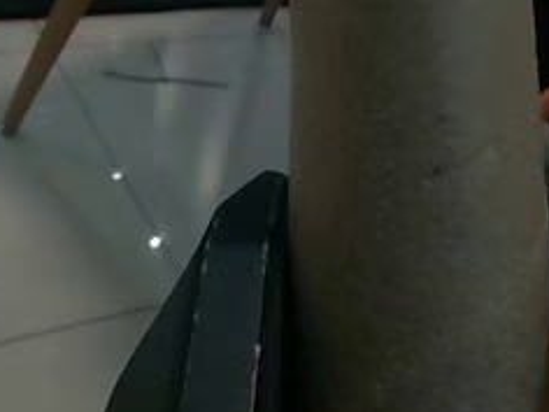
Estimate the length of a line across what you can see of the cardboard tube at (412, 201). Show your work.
True span ≈ 2.2 cm
Opposite edges: (291, 201), (545, 201)
Span in the image = 545 - 291 = 254 px
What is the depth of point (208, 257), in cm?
8.5
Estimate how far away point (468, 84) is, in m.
0.081
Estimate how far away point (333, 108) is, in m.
0.084
